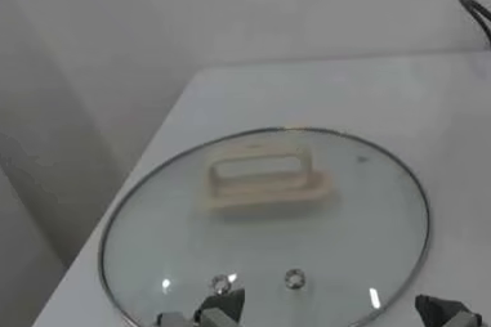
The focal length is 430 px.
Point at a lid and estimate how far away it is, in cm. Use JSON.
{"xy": [282, 213], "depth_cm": 36.4}
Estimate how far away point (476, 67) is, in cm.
57.9
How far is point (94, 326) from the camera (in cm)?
29.7
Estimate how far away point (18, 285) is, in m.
0.62
